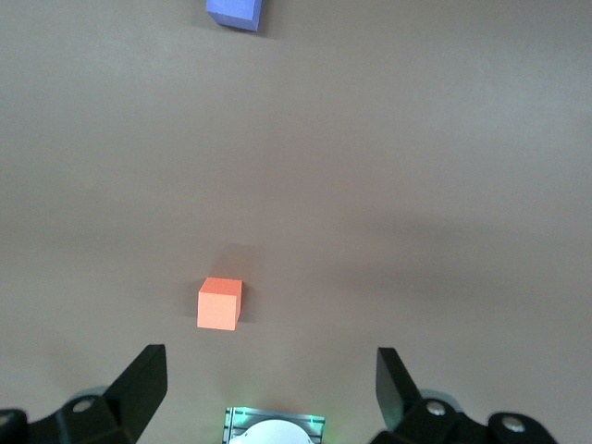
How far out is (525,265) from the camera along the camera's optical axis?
0.612m

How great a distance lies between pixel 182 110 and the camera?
539 millimetres

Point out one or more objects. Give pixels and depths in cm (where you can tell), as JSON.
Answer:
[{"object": "orange block", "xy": [220, 305], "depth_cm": 55.9}, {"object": "purple block", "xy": [233, 12]}]

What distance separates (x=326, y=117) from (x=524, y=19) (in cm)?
31.5

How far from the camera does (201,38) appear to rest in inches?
20.18

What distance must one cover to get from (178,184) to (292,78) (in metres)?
0.241

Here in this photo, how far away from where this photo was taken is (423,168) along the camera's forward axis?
0.566 metres

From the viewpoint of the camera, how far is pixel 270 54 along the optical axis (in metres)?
0.519

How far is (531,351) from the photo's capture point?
0.658 m

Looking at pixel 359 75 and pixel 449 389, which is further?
pixel 449 389

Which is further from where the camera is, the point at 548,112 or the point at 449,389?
the point at 449,389

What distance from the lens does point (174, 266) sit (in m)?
0.606

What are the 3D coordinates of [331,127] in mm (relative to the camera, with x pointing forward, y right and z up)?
(548, 51, 147)

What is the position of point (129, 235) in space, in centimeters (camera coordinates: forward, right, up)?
(59.0, -28.0, -2.0)

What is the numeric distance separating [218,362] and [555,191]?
0.649 m

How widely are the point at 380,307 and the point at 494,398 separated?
1.004ft

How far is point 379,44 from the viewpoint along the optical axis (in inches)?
20.37

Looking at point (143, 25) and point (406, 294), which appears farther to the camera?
point (406, 294)
